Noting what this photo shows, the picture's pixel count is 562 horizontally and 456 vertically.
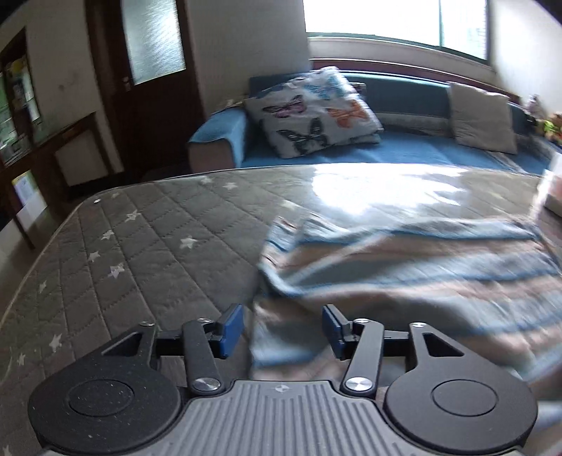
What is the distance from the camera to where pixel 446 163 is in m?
1.142

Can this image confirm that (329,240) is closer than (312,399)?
No

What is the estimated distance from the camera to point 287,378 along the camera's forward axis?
0.554ft

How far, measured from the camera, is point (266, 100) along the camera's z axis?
4.096 feet

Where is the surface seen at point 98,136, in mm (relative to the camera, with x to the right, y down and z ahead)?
(-1563, -926, 1653)

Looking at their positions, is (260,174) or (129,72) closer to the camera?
(260,174)

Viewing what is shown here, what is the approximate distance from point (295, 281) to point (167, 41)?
7.582 ft

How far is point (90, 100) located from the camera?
4.735ft

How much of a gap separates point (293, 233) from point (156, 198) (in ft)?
0.816

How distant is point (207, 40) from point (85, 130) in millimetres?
1220

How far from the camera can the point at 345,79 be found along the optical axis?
126.8 cm

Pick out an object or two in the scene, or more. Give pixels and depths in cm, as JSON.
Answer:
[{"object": "grey cushion", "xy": [481, 116], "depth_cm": 125.5}, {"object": "dark door", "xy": [151, 70], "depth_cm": 162.6}, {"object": "blue sofa", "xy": [404, 151], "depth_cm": 123.7}, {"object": "striped garment", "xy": [404, 267], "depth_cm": 23.5}, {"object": "butterfly pillow", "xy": [313, 109], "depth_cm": 120.4}]

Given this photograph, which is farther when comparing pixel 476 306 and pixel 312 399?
pixel 476 306

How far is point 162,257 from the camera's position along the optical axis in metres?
0.282

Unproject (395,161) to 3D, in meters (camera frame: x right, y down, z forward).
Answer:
(0.542, -0.410, 1.139)

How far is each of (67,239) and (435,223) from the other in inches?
22.36

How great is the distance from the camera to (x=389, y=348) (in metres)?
0.088

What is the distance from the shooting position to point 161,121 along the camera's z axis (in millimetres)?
1778
